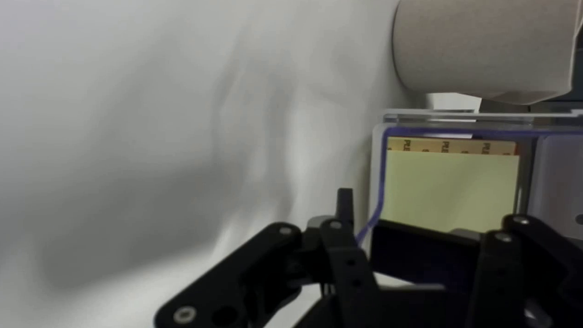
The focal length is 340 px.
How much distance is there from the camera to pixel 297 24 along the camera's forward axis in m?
0.16

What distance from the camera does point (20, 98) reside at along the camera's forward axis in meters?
0.09

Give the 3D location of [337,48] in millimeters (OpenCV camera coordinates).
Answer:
(26, -65, 192)

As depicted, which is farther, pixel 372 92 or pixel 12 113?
pixel 372 92

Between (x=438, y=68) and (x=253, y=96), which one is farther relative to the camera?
(x=438, y=68)

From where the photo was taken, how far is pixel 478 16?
20.0cm

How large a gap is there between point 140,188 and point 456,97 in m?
0.36

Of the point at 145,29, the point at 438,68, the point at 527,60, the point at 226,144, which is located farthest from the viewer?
the point at 438,68

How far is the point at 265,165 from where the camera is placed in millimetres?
160

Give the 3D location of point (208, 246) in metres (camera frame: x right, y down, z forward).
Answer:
(-0.035, 0.034, 0.141)

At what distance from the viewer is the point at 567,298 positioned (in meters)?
0.09

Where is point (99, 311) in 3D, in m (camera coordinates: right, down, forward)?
(-0.063, 0.048, 0.110)

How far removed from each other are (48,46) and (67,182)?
0.04 metres

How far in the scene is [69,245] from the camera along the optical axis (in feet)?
0.33

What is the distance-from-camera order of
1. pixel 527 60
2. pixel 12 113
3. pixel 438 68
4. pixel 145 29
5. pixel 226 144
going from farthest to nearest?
pixel 438 68
pixel 527 60
pixel 226 144
pixel 145 29
pixel 12 113

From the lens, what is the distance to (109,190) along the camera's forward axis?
0.11 metres

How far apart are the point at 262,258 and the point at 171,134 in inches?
2.17

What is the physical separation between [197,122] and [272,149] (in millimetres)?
43

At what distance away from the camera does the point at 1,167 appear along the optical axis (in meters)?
0.09

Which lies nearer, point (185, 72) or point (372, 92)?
point (185, 72)

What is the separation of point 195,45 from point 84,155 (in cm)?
5.4

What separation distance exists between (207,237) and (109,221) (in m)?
0.04

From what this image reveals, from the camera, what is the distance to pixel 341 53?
7.69 inches
